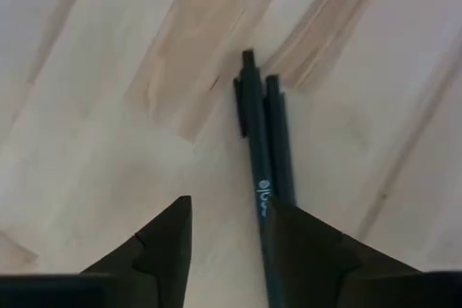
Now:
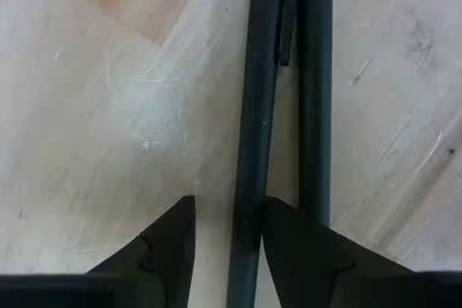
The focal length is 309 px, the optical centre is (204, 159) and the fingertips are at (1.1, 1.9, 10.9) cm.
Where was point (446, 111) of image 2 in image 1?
[377, 171]
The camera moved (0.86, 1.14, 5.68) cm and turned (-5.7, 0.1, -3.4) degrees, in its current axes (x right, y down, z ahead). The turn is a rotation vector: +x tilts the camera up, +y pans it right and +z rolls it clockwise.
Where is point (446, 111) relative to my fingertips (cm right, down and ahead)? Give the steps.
Same point in image 1: (377, 171)
Lens distortion: small
Corrected for the turn = (377, 171) rotated by (5.7, -0.1, 3.4) degrees = (376, 150)
Disparity in x = 376 − 446 = -70 px
Pixels from centre = 376 − 204 = 172 px
Depth = (focal length × move right − pixels from centre × move ahead) ÷ disparity = (309 × 0.86 − 172 × 5.68) ÷ (-70) = (265.74 − 976.96) ÷ (-70) = -711.22 ÷ (-70) = 10.2 cm
Right of the camera = (x − centre x) × depth ÷ focal length = (446 − 204) × 10.2 ÷ 309 = 8.0 cm
Down from the camera = (y − centre y) × depth ÷ focal length = (111 − 159) × 10.2 ÷ 309 = -1.6 cm
Offset = (right, down, depth) − fingertips = (8.0, -1.6, 10.2) − (1.1, 1.9, 10.9) = (6.9, -3.5, -0.7) cm
Between the fingers? no
